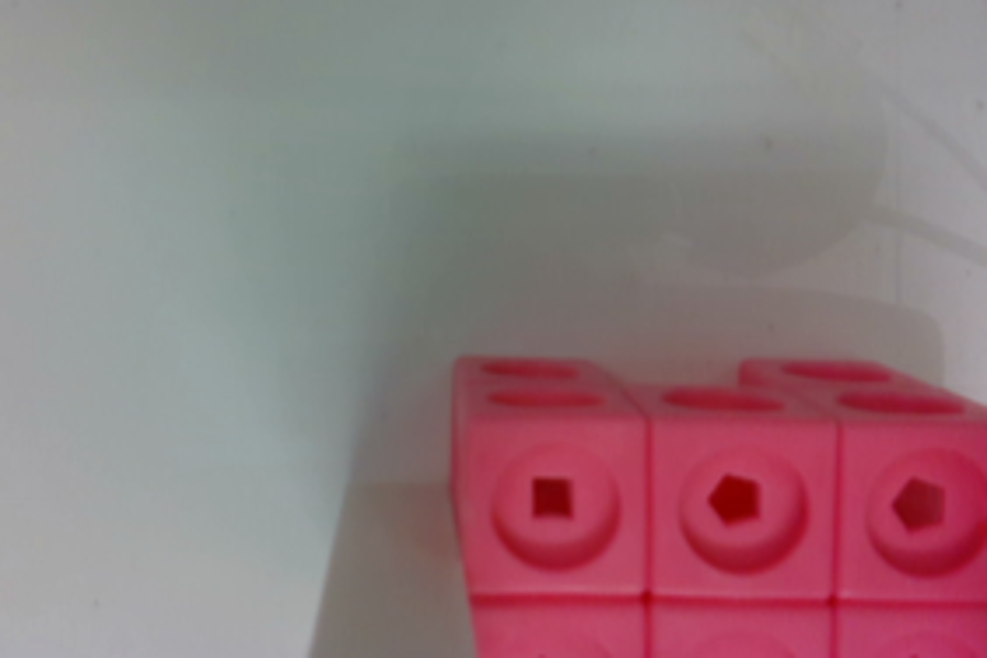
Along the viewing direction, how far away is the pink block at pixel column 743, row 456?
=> 4 inches.
